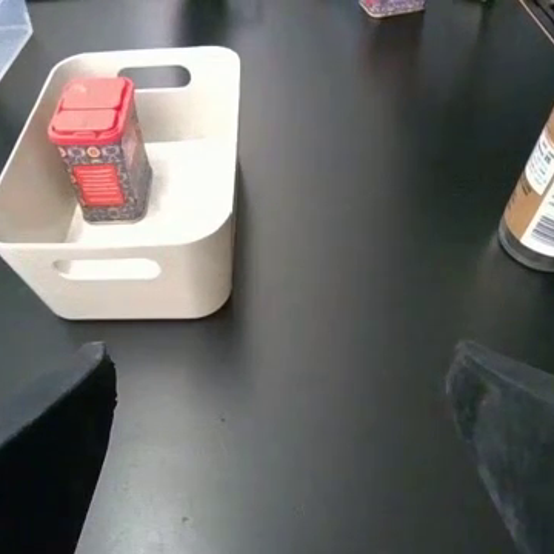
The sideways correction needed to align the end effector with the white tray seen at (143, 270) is 6.4 centimeters to the left.
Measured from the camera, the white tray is 28.9 centimeters away.
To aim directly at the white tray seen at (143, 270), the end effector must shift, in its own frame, down.
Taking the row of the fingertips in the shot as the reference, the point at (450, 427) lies below it.
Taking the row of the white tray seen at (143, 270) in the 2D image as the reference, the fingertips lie below it.
